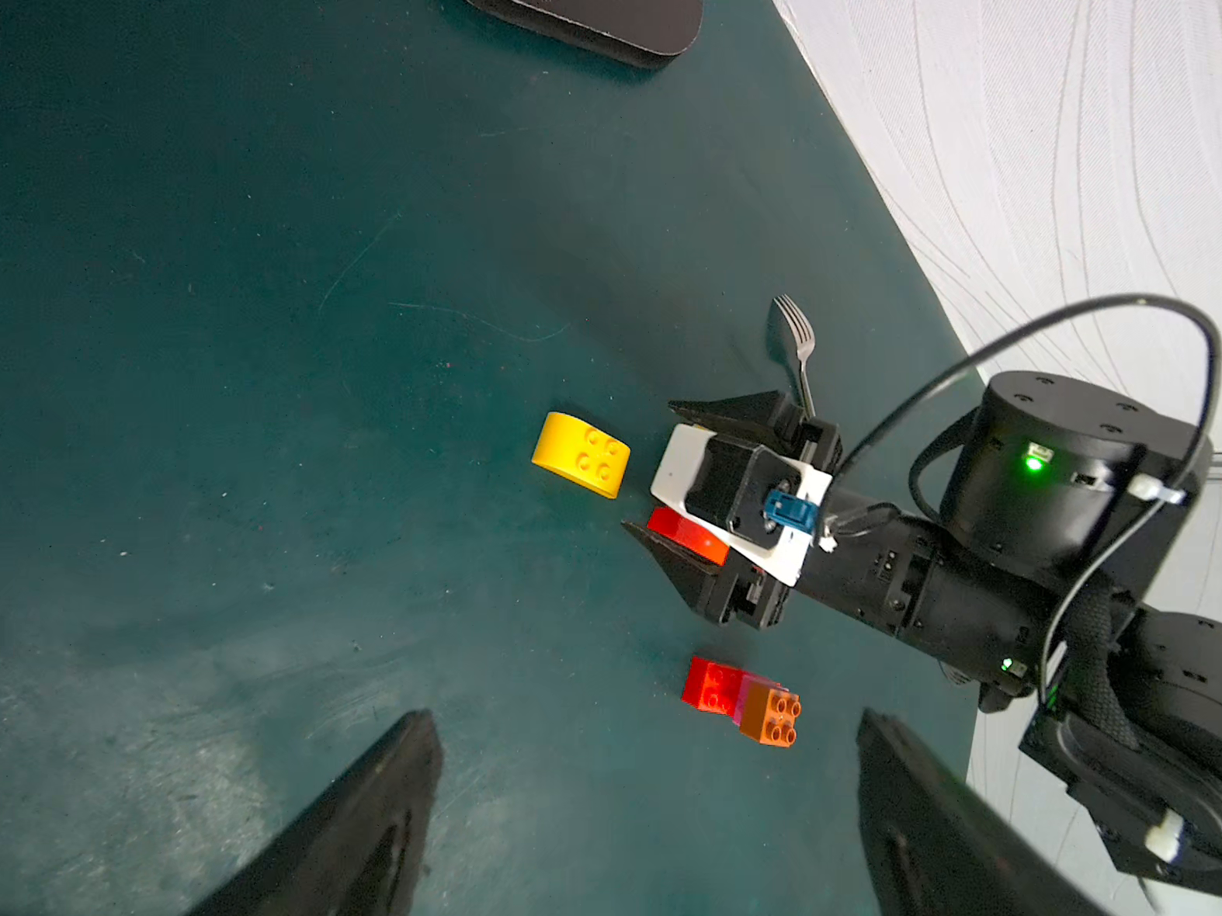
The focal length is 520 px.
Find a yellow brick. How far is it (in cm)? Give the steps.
Pixel: (580, 451)
Edges: (541, 434), (622, 472)
Apparent size = √((622 - 541)² + (472 - 434)²) = 89 px
Physical size ≈ 5.6 cm
Distance = focal length · physical size / apparent size = 520 · 5.6 / 89 = 32.7 cm
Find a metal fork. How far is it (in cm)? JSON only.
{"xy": [803, 334], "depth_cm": 46.5}
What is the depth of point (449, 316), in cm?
28.9
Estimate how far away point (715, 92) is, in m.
0.421
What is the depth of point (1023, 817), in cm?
67.8
